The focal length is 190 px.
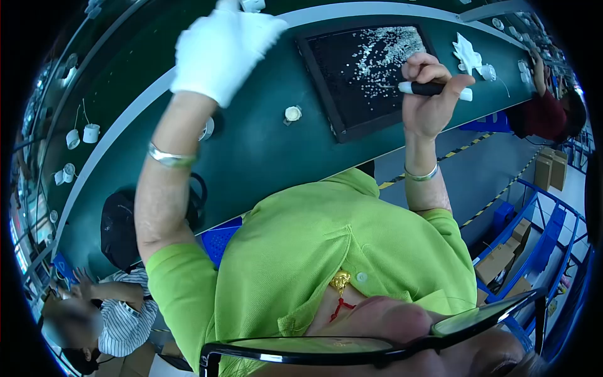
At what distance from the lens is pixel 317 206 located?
24.4 centimetres

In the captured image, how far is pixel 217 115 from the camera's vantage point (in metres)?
0.30

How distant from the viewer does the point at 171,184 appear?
17.0 cm

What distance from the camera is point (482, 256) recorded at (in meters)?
1.25

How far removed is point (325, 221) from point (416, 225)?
0.384 feet

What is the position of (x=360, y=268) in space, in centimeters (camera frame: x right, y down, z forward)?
(5.9, 7.5, 19.5)

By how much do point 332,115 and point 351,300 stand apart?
0.27 meters

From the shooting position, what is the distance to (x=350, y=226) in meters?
0.21

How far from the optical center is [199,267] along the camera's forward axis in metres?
0.20

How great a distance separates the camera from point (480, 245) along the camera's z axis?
6.510 feet

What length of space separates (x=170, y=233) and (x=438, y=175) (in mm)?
405

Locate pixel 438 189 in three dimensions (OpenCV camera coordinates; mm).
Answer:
(228, -17, 274)

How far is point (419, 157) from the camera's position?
0.780 ft

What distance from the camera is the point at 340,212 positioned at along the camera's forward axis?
22.9cm

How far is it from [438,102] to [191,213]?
0.44 m

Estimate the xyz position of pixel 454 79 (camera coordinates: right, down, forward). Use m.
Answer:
(0.157, -0.126, 0.126)
